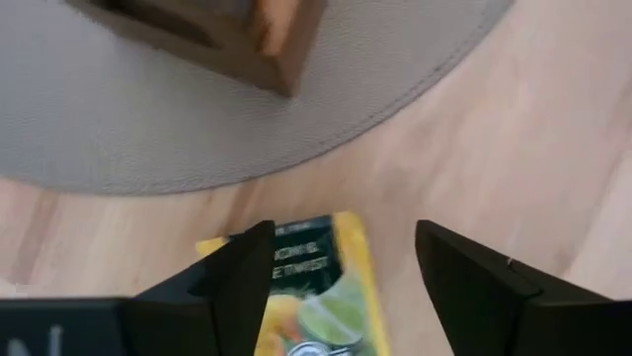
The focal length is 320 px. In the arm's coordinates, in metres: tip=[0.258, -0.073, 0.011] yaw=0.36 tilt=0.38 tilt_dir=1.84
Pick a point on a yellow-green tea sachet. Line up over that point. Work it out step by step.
Yellow-green tea sachet: at (307, 288)
Spot straight below the gripper: (342, 230)
Offset right in the image ≈ -0.014 m
Offset up in the image ≈ -0.023 m
Image right, in the arm's axes = (cos(yaw), sin(yaw)) = (cos(0.36), sin(0.36)) = (0.936, 0.352)
Image up, in the arm's axes = (-sin(yaw), cos(yaw)) = (-0.352, 0.936)
Move = offset right × image right + offset up × image up = -0.014 × (0.936, 0.352) + (-0.023) × (-0.352, 0.936) = (-0.005, -0.026) m
New position = tip + move = (0.258, -0.073) + (-0.005, -0.026) = (0.253, -0.099) m
Distance to move = √((-0.005)² + (-0.026)²) = 0.026 m
Lined up before moving (within 0.02 m)? 0.026 ≥ 0.02, so no
